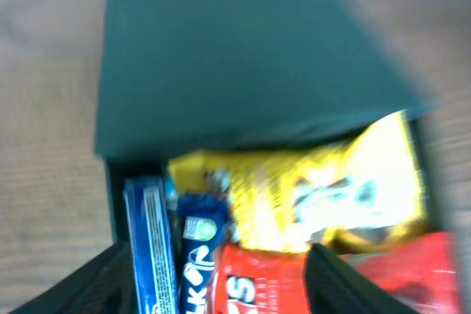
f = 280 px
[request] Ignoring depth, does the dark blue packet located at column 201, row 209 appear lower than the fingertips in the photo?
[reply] no
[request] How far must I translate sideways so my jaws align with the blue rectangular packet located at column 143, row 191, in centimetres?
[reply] left by 4.1
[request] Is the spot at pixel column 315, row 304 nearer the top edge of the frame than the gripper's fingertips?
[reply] no
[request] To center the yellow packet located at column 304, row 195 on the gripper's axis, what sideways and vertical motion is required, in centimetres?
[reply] right by 5.6; down by 2.8
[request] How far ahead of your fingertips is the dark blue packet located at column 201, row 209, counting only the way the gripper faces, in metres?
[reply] 0.067
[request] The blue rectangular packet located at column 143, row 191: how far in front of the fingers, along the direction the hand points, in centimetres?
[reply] 6.4
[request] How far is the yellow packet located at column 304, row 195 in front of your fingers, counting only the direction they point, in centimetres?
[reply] 7.9
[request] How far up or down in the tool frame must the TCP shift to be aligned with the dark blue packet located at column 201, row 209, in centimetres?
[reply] down by 3.0
